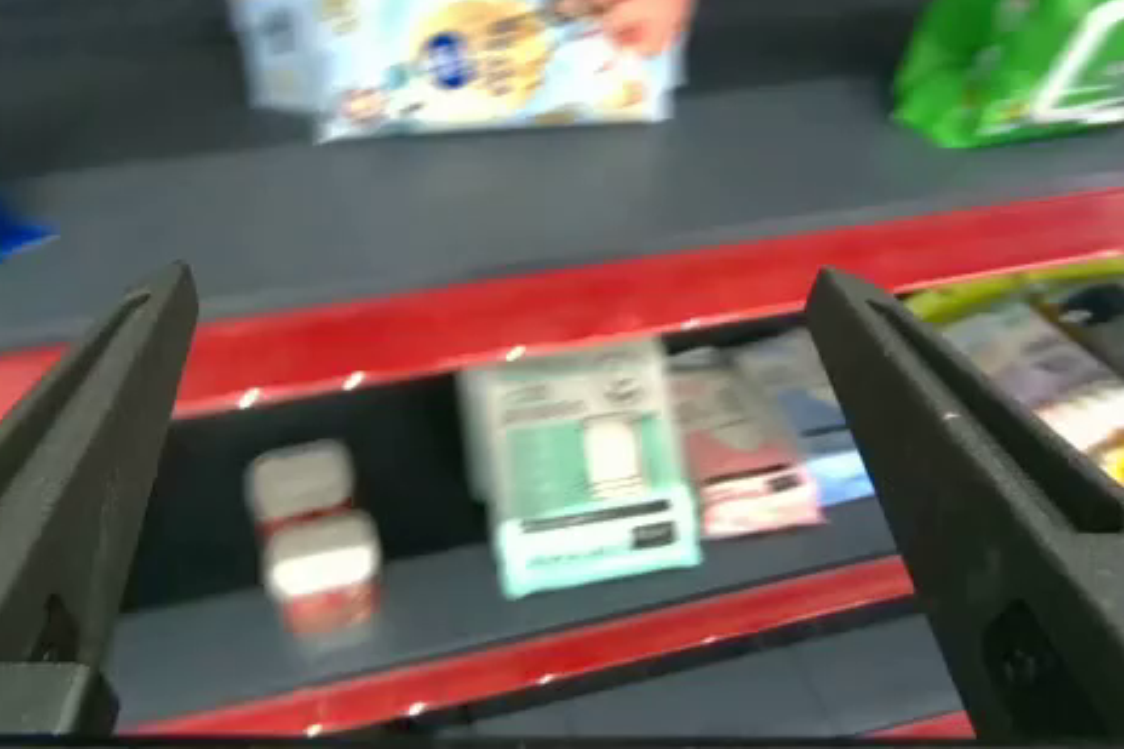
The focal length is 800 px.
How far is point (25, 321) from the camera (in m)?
0.35
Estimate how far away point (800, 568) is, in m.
0.73
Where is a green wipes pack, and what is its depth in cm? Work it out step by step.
Pixel: (580, 478)
Opposite edges: (477, 486), (678, 449)
Size in the image = √((678 − 477)² + (486 − 449)²) = 204 px
Real size ≈ 18.4 cm
Depth = focal length × real size / size in the image = 800 × 18.4 / 204 = 72.2 cm
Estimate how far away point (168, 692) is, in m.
0.65
